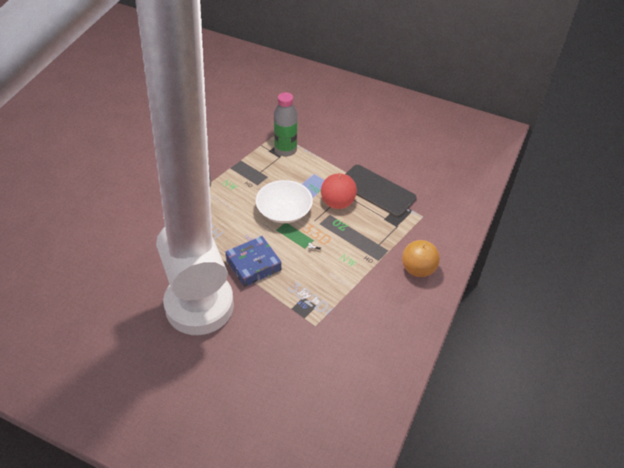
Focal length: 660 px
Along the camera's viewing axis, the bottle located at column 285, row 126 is 1.36 m out.
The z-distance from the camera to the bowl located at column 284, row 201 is 1.33 m.
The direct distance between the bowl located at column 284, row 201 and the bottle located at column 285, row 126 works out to 0.16 m.
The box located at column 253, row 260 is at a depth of 1.19 m.
